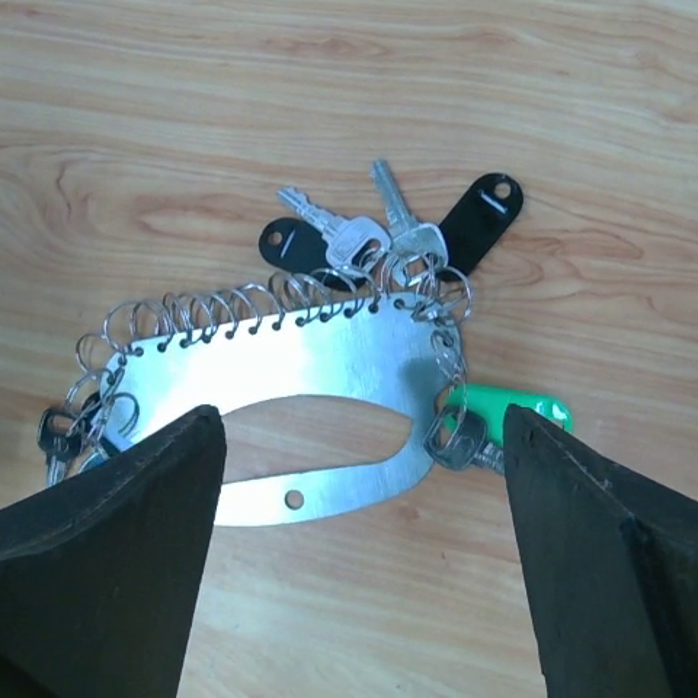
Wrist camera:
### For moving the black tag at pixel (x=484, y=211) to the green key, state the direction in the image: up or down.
down

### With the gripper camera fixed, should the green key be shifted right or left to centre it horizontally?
left

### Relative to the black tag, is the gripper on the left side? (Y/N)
Y

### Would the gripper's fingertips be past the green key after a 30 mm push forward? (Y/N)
N

